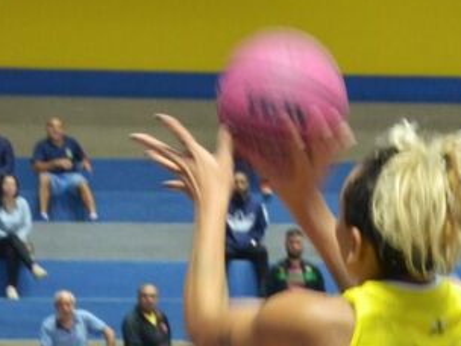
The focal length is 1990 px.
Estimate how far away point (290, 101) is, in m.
3.842
